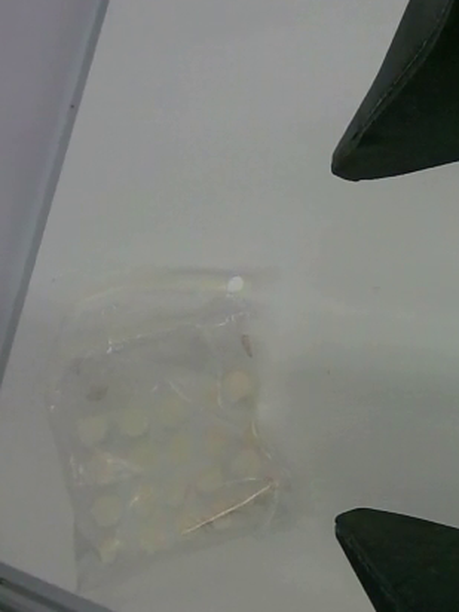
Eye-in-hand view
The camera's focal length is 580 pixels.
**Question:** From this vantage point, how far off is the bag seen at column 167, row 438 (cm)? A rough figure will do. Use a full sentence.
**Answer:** The bag seen at column 167, row 438 has a depth from the camera of 58 cm.

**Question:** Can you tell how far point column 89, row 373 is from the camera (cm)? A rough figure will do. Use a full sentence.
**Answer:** Point column 89, row 373 lies at roughly 65 cm from the camera.

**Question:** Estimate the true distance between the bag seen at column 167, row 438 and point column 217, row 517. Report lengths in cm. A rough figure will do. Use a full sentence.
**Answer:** The direct distance between the bag seen at column 167, row 438 and point column 217, row 517 works out to 10 cm.

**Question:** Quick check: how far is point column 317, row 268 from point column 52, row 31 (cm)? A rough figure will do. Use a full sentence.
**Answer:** The Euclidean distance from point column 317, row 268 to point column 52, row 31 measures 47 cm.

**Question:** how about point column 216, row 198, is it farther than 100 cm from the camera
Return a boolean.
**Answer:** false

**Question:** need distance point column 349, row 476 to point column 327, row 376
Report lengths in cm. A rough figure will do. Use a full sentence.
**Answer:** The Euclidean distance from point column 349, row 476 to point column 327, row 376 measures 9 cm.

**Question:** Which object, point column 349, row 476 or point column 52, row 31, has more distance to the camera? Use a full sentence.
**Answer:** As for point column 349, row 476 and point column 52, row 31, the farther away is point column 52, row 31.

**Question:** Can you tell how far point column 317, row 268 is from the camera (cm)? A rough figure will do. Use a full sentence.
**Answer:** In camera coordinates, point column 317, row 268 has a depth of 55 cm.

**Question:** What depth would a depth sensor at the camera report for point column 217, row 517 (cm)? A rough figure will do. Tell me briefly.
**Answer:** The depth of point column 217, row 517 is 53 cm.

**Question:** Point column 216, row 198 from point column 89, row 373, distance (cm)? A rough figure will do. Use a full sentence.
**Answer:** The distance separating point column 216, row 198 and point column 89, row 373 is roughly 23 cm.

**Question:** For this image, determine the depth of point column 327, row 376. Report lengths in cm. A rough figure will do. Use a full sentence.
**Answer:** Point column 327, row 376 has a depth from the camera of 52 cm.

